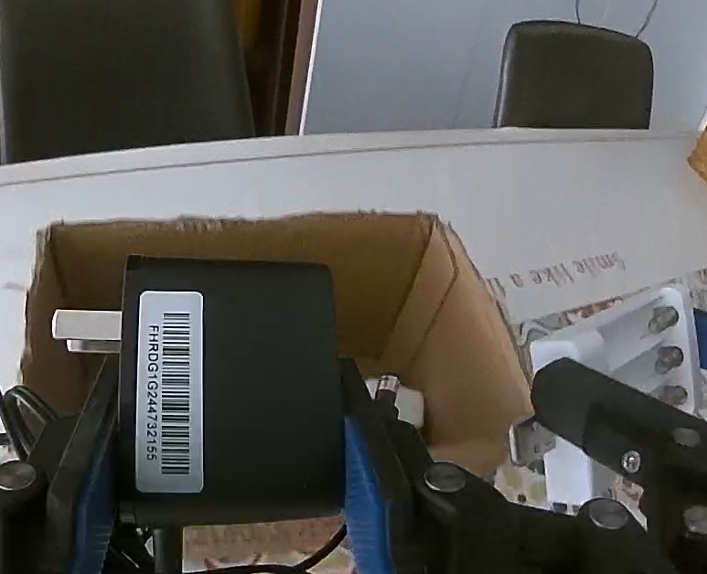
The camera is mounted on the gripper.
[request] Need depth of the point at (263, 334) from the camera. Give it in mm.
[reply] 107 millimetres
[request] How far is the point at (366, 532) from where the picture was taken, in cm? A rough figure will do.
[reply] 8 centimetres
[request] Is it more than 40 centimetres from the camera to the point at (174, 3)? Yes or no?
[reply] Yes
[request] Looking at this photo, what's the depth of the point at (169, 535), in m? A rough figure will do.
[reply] 0.10 metres
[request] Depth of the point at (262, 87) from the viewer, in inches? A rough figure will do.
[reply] 49 inches
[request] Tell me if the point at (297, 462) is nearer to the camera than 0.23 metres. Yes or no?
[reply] Yes
